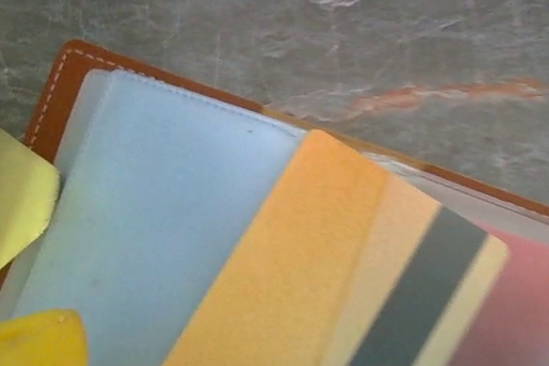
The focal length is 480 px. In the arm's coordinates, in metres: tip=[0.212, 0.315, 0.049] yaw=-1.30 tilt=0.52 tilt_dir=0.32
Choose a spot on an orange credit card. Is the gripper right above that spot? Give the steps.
Orange credit card: at (284, 293)
Going straight down, the gripper lands at: (330, 309)
Offset right in the image ≈ -0.010 m
Offset up in the image ≈ 0.004 m
Image right, in the arm's axes = (cos(yaw), sin(yaw)) = (cos(-1.30), sin(-1.30)) = (0.267, -0.964)
Image up, in the arm's axes = (-sin(yaw), cos(yaw)) = (0.964, 0.267)
Move = offset right · image right + offset up · image up = -0.010 · (0.267, -0.964) + 0.004 · (0.964, 0.267) = (0.001, 0.011) m
Target = tip + move = (0.212, 0.315) + (0.001, 0.011) = (0.213, 0.326) m
Length of the move = √(0.001² + 0.011²) = 0.011 m
Lined up (within 0.02 m)? 0.011 < 0.02, so yes
